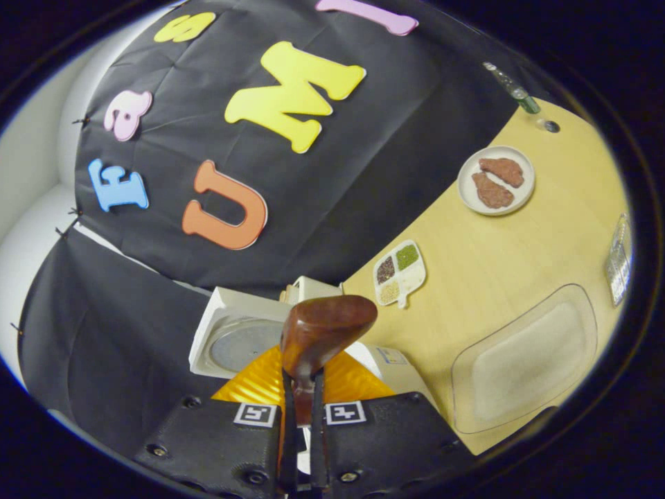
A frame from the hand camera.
The spot at pixel x=271, y=237 has a depth from the camera of 743mm.
From where the picture was taken, the spot at pixel x=336, y=158 is about 594mm away.
The spot at pixel x=240, y=176 is at a depth of 626mm.
From the look of it, the spot at pixel x=236, y=94 is 462mm from the camera.
The range from the camera to the spot at pixel x=423, y=182 is 612mm.
Straight-line distance, the spot at pixel x=423, y=182 to the spot at pixel x=271, y=237: 538mm.
